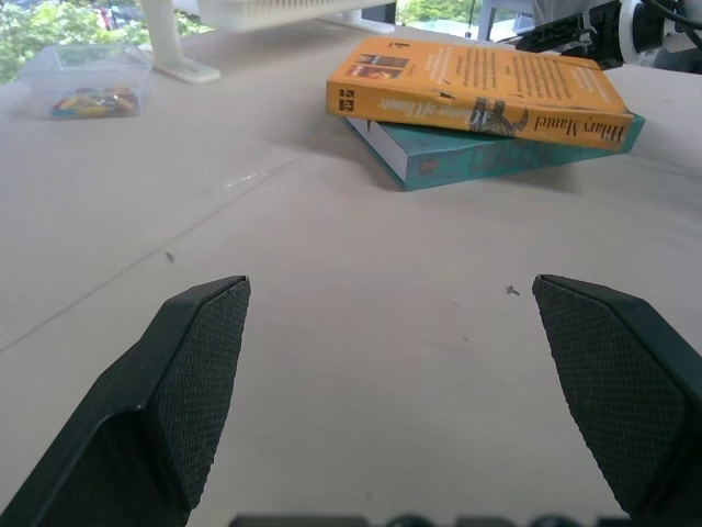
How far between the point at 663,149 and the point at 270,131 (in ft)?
1.214

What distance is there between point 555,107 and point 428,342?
0.725ft

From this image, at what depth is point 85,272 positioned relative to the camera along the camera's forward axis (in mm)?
254

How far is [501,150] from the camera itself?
0.340 m

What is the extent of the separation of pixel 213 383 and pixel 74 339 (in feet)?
0.595

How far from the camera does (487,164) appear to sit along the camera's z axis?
343 millimetres

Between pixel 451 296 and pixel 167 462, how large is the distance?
0.631ft

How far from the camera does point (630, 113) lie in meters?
0.309

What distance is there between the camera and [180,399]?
2.59 inches

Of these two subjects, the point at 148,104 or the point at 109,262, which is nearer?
the point at 109,262

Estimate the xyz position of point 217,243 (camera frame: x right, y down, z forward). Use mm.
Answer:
(-85, -14, 276)

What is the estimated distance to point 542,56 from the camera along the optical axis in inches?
16.22

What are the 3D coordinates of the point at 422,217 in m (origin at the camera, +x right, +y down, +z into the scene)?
(0.050, -0.033, 0.301)

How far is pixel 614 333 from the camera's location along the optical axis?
0.073 meters

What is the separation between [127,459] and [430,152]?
11.58 inches

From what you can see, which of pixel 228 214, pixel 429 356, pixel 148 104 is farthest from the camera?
pixel 148 104

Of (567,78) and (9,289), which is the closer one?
(9,289)

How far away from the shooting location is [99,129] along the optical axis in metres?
0.402

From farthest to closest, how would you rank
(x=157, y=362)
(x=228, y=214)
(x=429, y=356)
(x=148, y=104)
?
(x=148, y=104) > (x=228, y=214) > (x=429, y=356) > (x=157, y=362)

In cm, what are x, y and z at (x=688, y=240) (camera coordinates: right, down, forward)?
(23.3, -1.7, 29.4)

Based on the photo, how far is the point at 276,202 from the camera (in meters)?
0.311

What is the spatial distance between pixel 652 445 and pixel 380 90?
31.7 cm
